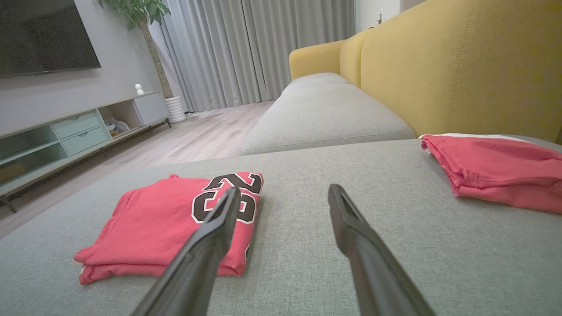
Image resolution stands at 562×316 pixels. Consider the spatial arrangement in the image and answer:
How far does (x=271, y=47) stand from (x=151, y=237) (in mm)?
3674

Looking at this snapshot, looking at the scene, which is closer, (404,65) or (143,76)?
(404,65)

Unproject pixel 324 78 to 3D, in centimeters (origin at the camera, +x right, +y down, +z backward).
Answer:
(38.4, -86.6, -192.2)

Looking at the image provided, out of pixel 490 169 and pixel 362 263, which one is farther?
pixel 490 169

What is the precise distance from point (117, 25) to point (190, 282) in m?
3.731

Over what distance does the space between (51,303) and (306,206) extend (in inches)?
12.22

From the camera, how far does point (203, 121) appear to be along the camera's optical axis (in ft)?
9.754

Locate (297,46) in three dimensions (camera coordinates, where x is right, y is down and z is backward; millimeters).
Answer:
(248, -1951, -3255)

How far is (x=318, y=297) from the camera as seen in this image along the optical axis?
0.183 metres

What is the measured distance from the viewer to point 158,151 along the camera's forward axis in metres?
2.060

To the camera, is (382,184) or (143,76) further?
(143,76)

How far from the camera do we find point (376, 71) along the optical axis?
105.2cm

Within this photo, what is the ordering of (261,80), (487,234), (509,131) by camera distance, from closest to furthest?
(487,234) → (509,131) → (261,80)

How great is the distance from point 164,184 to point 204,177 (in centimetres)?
10.7

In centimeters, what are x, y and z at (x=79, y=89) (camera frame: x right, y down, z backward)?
(-204.6, -87.0, -210.8)

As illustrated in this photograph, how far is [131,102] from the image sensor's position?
7.800 feet

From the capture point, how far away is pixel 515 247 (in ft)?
0.609

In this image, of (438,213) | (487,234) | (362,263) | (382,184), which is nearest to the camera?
(362,263)

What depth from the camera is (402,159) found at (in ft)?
1.153

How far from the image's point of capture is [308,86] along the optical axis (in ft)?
5.292

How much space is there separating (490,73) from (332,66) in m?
2.319

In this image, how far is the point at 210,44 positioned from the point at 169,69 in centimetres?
81.4

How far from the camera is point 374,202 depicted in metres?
0.265
